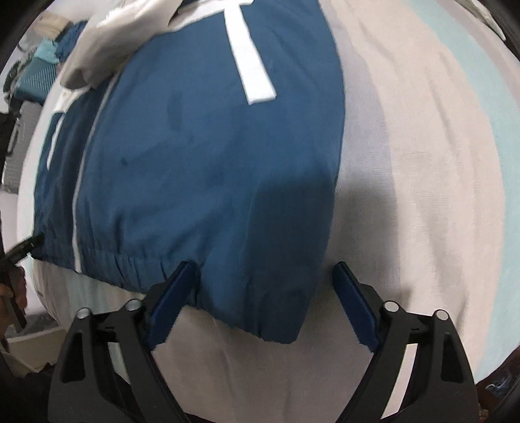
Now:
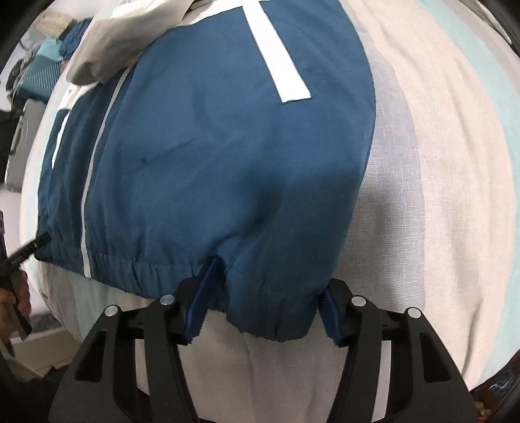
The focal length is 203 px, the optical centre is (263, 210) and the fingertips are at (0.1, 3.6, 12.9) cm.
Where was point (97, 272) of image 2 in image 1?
[87, 266]
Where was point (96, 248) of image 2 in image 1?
[85, 242]
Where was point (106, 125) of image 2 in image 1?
[96, 128]
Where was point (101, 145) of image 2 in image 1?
[90, 147]
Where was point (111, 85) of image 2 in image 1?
[101, 89]
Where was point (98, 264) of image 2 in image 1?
[87, 258]
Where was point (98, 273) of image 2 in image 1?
[87, 267]
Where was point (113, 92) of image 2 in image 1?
[102, 96]
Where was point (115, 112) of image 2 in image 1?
[104, 115]
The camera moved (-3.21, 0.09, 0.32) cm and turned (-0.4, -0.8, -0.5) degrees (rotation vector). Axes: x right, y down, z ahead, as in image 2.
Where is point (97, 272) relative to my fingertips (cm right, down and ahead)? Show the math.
In image 1: (87, 266)
Lens distortion: too large to triangulate
Depth by eye ~ 13.6 cm
Right of the camera ~ -15.6 cm
Down from the camera ~ 5.8 cm
From the fingertips = (right, down, depth) - fingertips = (-15.6, 5.8, 13.6) - (0.1, 3.6, 12.9) = (-15.7, 2.2, 0.7) cm
If I closed now, would that point be between the fingertips? no
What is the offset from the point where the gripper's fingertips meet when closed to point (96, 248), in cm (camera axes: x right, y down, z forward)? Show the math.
In image 1: (85, 242)
Lens distortion: too large to triangulate
Depth by eye ~ 13.4 cm
Right of the camera ~ -15.1 cm
Down from the camera ~ 3.4 cm
From the fingertips = (right, down, depth) - fingertips = (-15.1, 3.4, 13.4) - (0.1, 3.6, 12.9) = (-15.2, -0.2, 0.5) cm
If I closed now, would that point be between the fingertips? no
